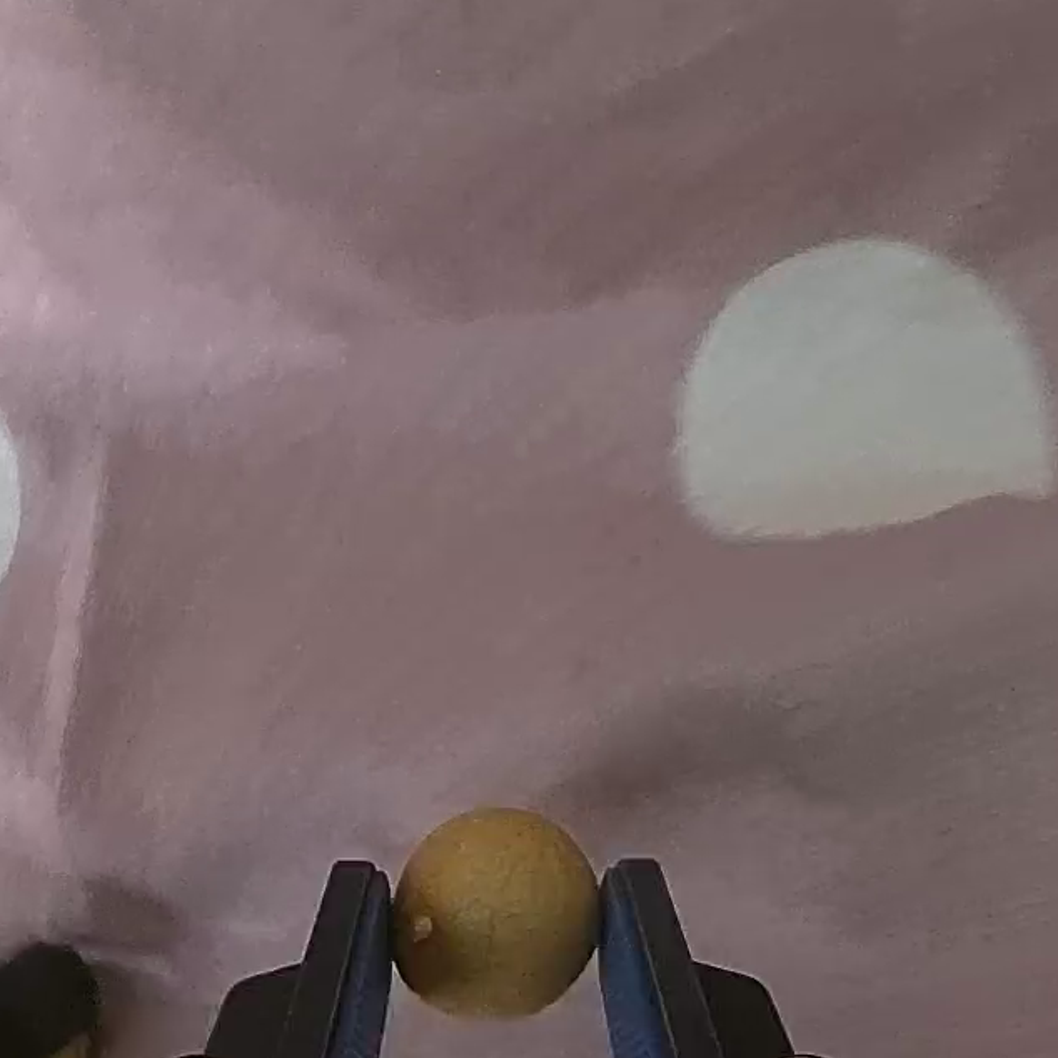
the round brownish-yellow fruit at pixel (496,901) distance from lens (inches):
4
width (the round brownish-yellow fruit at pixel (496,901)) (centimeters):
2
